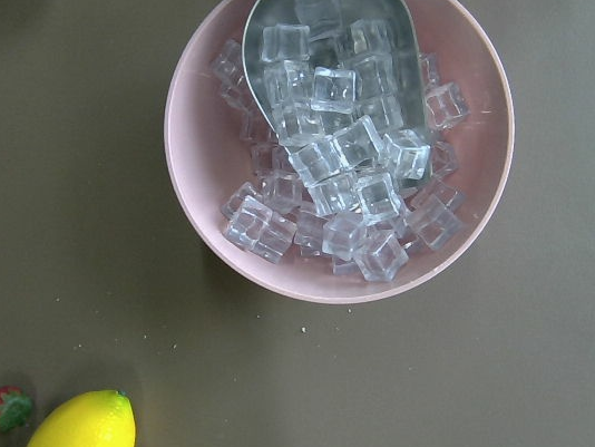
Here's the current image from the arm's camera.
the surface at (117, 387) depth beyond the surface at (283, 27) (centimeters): 9.3
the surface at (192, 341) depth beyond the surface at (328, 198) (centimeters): 8.5
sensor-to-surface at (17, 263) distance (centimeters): 39.7
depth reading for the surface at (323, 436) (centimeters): 38.8
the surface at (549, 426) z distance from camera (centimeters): 38.2
